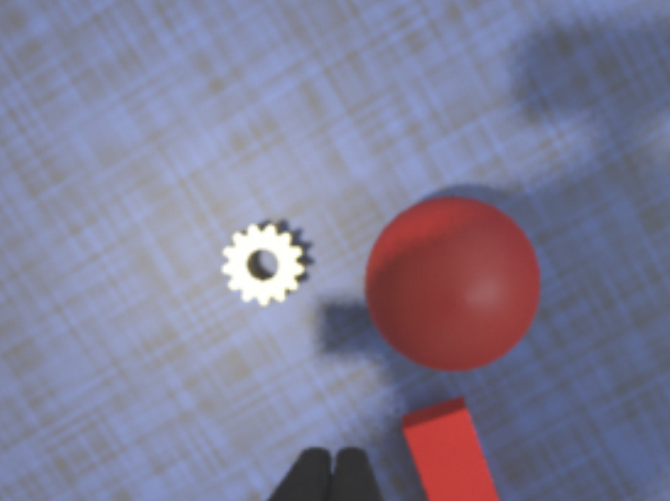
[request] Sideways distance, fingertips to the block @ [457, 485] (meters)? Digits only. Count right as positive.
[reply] 0.035
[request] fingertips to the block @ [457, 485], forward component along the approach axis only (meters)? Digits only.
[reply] 0.060
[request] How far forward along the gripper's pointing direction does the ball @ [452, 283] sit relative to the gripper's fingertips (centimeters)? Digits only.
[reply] 2.1
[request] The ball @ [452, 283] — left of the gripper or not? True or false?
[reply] False
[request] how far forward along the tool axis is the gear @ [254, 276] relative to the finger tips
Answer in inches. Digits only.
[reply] 2.5
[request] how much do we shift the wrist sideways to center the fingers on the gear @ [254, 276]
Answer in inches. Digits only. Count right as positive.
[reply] -1.2
